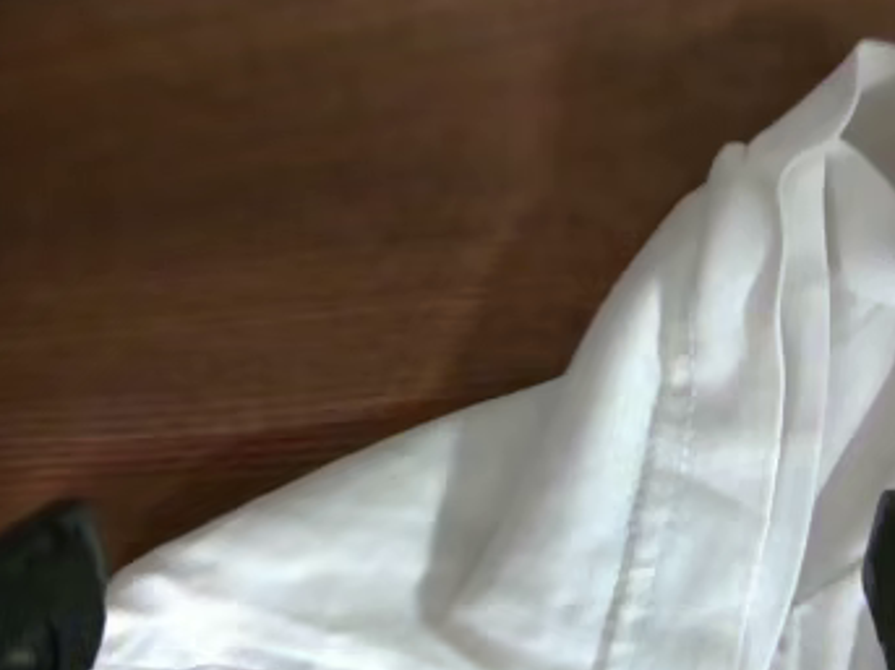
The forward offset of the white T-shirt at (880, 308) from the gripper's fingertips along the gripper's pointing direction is 6.7 centimeters.
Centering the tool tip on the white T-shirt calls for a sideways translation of 7.4 centimeters to the right.
